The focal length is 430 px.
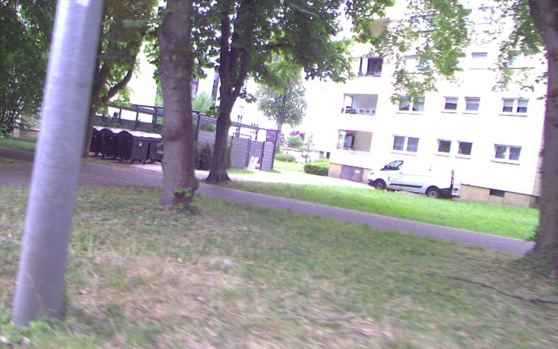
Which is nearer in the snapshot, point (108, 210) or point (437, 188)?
point (108, 210)

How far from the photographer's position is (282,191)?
49.5ft

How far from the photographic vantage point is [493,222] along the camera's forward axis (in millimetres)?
14032

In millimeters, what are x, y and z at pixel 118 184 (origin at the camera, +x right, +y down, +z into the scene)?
(-4539, 268, 11984)

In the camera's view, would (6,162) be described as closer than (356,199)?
Yes

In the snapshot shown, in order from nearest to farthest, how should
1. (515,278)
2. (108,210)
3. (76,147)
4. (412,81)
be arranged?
(76,147) < (515,278) < (108,210) < (412,81)

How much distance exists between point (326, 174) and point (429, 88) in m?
19.8

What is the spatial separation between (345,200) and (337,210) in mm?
2595

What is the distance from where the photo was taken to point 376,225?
414 inches

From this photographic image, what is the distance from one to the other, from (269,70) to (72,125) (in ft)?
53.4

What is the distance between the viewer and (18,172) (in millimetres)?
11708

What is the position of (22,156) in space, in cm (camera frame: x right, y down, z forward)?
(-983, -66, 1606)

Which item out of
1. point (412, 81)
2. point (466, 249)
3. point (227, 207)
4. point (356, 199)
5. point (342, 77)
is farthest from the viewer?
point (342, 77)

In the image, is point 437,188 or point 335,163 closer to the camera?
point 437,188

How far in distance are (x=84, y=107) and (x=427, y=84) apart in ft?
40.0

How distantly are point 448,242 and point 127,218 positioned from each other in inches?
257

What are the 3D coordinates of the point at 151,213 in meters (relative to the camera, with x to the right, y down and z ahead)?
(-2.31, 0.68, 7.68)

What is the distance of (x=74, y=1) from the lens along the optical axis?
2.80 m

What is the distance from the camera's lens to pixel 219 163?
15.4 m

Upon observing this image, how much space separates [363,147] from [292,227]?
984 inches

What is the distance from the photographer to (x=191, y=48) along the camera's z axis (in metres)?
7.69

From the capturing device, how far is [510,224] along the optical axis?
1408cm

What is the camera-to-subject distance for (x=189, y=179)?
7.85 meters
